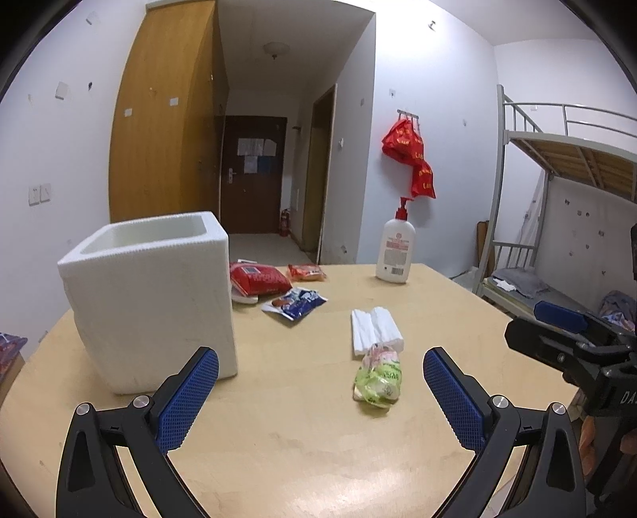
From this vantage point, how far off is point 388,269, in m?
It's 0.550 m away.
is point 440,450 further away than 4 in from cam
yes
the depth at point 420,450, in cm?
17.6 cm or so.
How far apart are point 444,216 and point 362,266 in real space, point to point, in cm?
Somewhere around 166.8 cm.
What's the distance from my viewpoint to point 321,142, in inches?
Point 321,142 sits about 106.4 in away.
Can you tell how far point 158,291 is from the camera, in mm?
179 mm.
